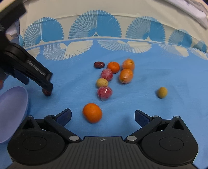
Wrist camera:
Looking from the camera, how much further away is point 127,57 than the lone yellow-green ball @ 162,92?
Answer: ~13.8 cm
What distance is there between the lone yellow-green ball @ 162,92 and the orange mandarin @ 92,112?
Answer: ~16.5 cm
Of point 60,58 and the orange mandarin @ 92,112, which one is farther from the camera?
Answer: Point 60,58
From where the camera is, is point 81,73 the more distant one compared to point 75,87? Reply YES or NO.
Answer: YES
